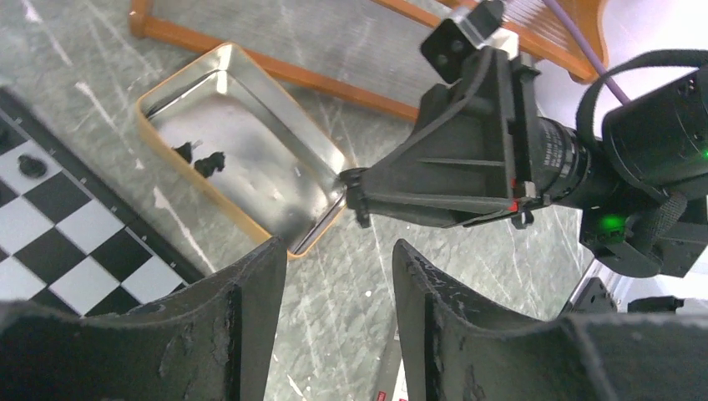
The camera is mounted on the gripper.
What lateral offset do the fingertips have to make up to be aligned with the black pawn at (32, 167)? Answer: 23.9 cm left, roughly.
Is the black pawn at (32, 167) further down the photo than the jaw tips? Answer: No.
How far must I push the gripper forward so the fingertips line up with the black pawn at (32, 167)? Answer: Around 10.9 cm forward.
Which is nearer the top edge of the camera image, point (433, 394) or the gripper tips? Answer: The gripper tips are closer to the top edge than point (433, 394).
